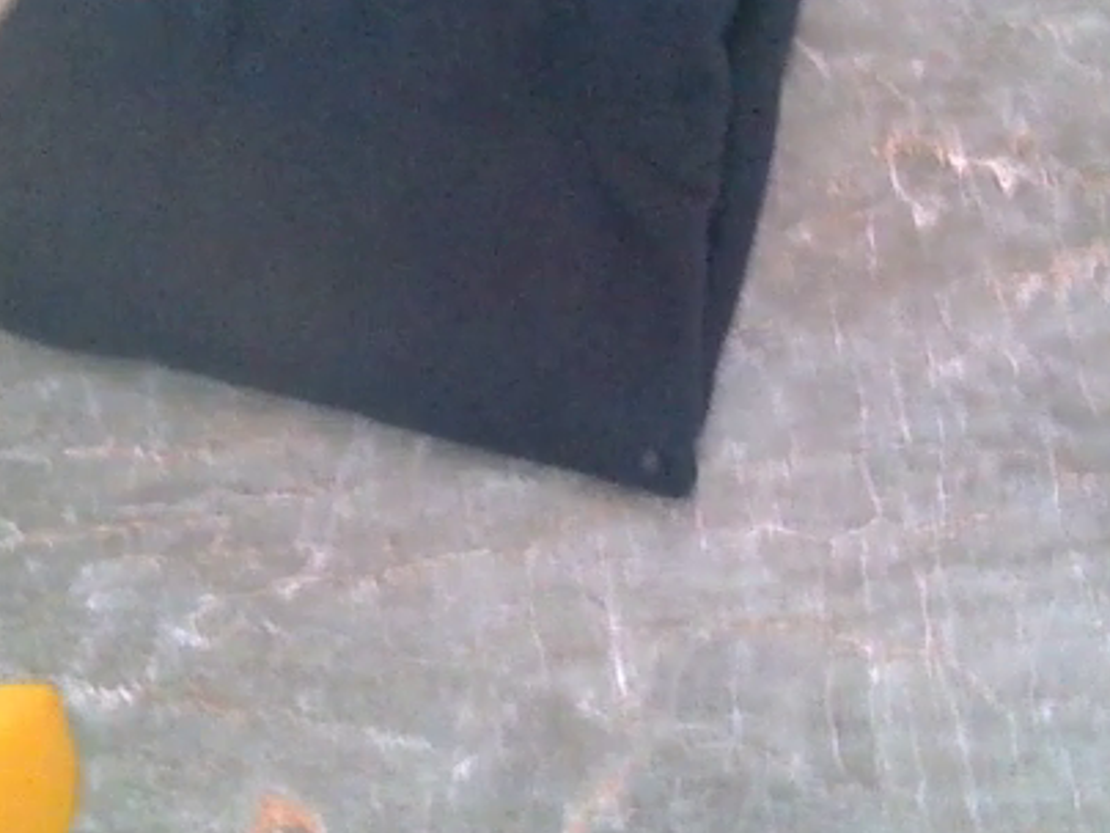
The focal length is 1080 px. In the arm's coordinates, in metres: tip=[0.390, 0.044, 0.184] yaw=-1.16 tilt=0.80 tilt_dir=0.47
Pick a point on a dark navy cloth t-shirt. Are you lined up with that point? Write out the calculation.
Dark navy cloth t-shirt: at (377, 64)
Going straight down, the gripper lands at: (650, 711)
Gap right in the image ≈ -0.071 m
Gap up in the image ≈ 0.168 m
Image right, in the arm's axes = (cos(yaw), sin(yaw)) = (cos(-1.16), sin(-1.16)) = (0.399, -0.917)
Image up, in the arm's axes = (-sin(yaw), cos(yaw)) = (0.917, 0.399)
Move = gap right * image right + gap up * image up = -0.071 * (0.399, -0.917) + 0.168 * (0.917, 0.399) = (0.126, 0.132) m
New position = tip + move = (0.390, 0.044) + (0.126, 0.132) = (0.516, 0.176) m
Distance to move = sqrt(0.126^2 + 0.132^2) = 0.182 m
Lined up (within 0.02 m)? 0.182 >= 0.02, so no
